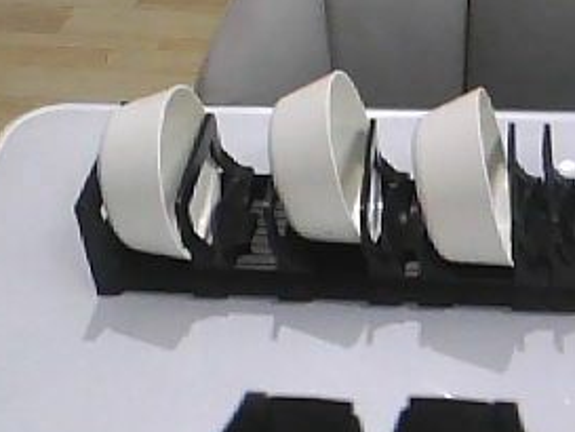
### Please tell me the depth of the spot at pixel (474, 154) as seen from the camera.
61.7cm

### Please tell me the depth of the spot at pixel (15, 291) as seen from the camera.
72.4cm

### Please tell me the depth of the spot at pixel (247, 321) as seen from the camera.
68.7cm

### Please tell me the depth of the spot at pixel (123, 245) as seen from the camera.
70.0cm

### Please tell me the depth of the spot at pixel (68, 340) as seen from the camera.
68.8cm

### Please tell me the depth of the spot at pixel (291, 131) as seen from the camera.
65.8cm

